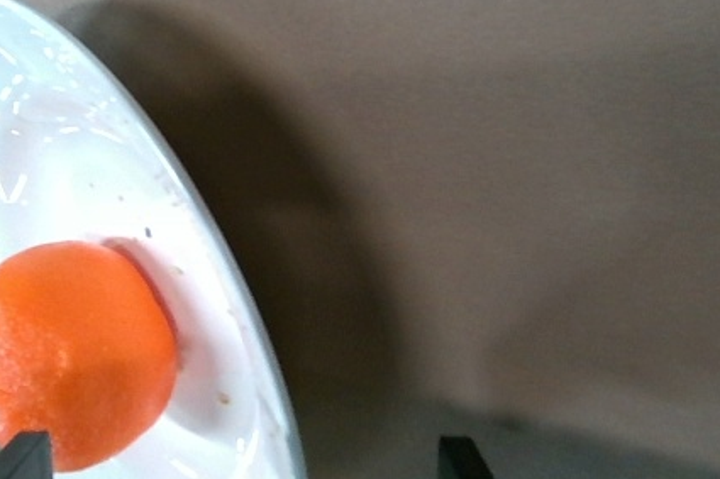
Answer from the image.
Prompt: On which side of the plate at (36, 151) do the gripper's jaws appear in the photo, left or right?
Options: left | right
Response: right

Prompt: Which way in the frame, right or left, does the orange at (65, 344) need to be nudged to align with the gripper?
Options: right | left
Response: right

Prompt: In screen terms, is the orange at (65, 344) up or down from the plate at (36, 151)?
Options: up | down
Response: down

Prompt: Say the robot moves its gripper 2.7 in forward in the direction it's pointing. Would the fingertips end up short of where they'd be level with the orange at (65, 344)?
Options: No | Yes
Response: No

